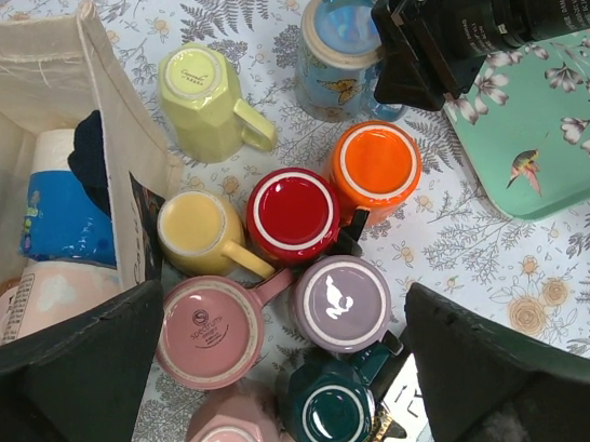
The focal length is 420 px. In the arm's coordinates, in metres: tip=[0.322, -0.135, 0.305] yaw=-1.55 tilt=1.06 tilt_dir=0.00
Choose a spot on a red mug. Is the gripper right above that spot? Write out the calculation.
Red mug: at (293, 215)
Spot straight below the gripper: (272, 310)
Error right in the image ≈ 0.016 m
Error up in the image ≈ 0.081 m
Image right, in the arm's axes = (cos(yaw), sin(yaw)) = (cos(-1.55), sin(-1.55)) = (0.021, -1.000)
Image up, in the arm's axes = (-sin(yaw), cos(yaw)) = (1.000, 0.021)
Move = error right × image right + error up × image up = 0.016 × (0.021, -1.000) + 0.081 × (1.000, 0.021) = (0.081, -0.014) m
Target = tip + move = (0.322, -0.135) + (0.081, -0.014) = (0.403, -0.149) m
Length of the move = √(0.081² + (-0.014)²) = 0.082 m
Lined up (within 0.02 m)? 0.082 ≥ 0.02, so no
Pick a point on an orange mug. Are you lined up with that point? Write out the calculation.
Orange mug: at (375, 168)
Spot straight below the gripper: (272, 310)
Error right in the image ≈ 0.090 m
Error up in the image ≈ 0.126 m
Image right, in the arm's axes = (cos(yaw), sin(yaw)) = (cos(-1.55), sin(-1.55)) = (0.021, -1.000)
Image up, in the arm's axes = (-sin(yaw), cos(yaw)) = (1.000, 0.021)
Move = error right × image right + error up × image up = 0.090 × (0.021, -1.000) + 0.126 × (1.000, 0.021) = (0.128, -0.087) m
Target = tip + move = (0.322, -0.135) + (0.128, -0.087) = (0.450, -0.222) m
Length of the move = √(0.128² + (-0.087)²) = 0.155 m
Lined up (within 0.02 m)? 0.155 ≥ 0.02, so no
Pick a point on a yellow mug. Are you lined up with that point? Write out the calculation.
Yellow mug: at (200, 226)
Spot straight below the gripper: (272, 310)
Error right in the image ≈ -0.061 m
Error up in the image ≈ 0.065 m
Image right, in the arm's axes = (cos(yaw), sin(yaw)) = (cos(-1.55), sin(-1.55)) = (0.021, -1.000)
Image up, in the arm's axes = (-sin(yaw), cos(yaw)) = (1.000, 0.021)
Move = error right × image right + error up × image up = -0.061 × (0.021, -1.000) + 0.065 × (1.000, 0.021) = (0.064, 0.062) m
Target = tip + move = (0.322, -0.135) + (0.064, 0.062) = (0.386, -0.073) m
Length of the move = √(0.064² + 0.062²) = 0.089 m
Lined up (within 0.02 m)? 0.089 ≥ 0.02, so no
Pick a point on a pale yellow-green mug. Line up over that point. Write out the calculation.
Pale yellow-green mug: at (214, 121)
Spot straight below the gripper: (272, 310)
Error right in the image ≈ -0.056 m
Error up in the image ≈ 0.164 m
Image right, in the arm's axes = (cos(yaw), sin(yaw)) = (cos(-1.55), sin(-1.55)) = (0.021, -1.000)
Image up, in the arm's axes = (-sin(yaw), cos(yaw)) = (1.000, 0.021)
Move = error right × image right + error up × image up = -0.056 × (0.021, -1.000) + 0.164 × (1.000, 0.021) = (0.163, 0.059) m
Target = tip + move = (0.322, -0.135) + (0.163, 0.059) = (0.485, -0.076) m
Length of the move = √(0.163² + 0.059²) = 0.173 m
Lined up to begin with (within 0.02 m)? 0.173 ≥ 0.02, so no
